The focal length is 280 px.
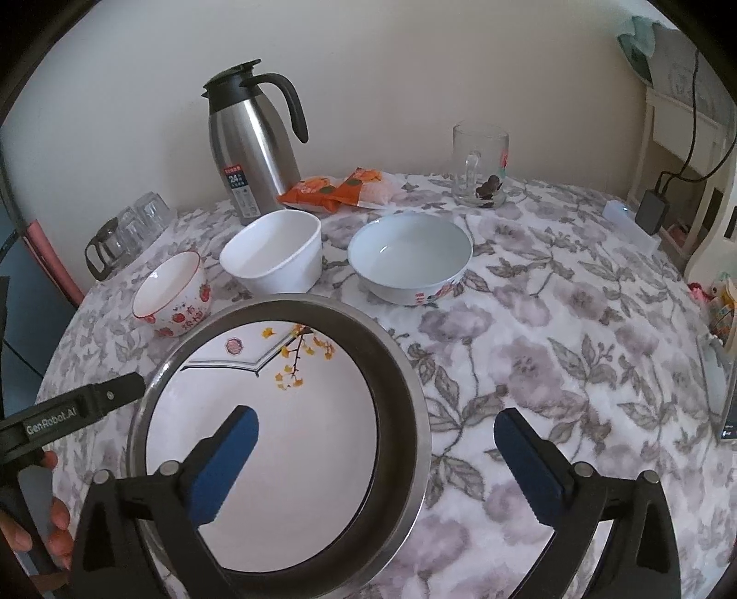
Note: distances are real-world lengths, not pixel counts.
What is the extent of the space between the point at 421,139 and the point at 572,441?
0.518 meters

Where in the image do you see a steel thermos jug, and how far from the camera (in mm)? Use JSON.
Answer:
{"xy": [249, 147], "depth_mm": 325}

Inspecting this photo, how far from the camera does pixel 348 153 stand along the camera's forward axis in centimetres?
47.7

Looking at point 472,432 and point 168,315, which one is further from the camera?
point 168,315

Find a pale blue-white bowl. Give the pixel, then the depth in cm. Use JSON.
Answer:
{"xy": [409, 259], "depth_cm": 28.1}

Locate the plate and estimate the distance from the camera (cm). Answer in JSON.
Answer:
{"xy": [300, 414], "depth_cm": 19.1}

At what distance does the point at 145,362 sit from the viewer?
27.9cm

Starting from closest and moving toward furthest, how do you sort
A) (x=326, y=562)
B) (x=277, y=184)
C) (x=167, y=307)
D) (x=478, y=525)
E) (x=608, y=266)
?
(x=326, y=562) → (x=478, y=525) → (x=167, y=307) → (x=608, y=266) → (x=277, y=184)

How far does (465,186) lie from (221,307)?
37.0 centimetres

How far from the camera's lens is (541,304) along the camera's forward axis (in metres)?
0.252

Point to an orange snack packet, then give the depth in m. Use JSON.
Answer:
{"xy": [344, 189], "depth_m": 0.379}

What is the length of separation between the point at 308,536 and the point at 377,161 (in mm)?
569

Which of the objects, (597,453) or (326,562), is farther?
(597,453)

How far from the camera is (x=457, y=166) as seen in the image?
348mm

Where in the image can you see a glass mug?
(480, 166)

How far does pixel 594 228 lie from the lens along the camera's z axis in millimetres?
320

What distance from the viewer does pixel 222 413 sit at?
199 millimetres

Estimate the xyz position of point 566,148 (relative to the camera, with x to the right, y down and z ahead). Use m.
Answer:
(0.383, -0.350, 0.381)

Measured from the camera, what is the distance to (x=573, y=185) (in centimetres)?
40.8

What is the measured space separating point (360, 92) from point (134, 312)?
497mm

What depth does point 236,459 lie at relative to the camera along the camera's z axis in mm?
82

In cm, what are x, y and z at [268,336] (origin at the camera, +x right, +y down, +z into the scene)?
(-8.3, 0.9, 21.3)
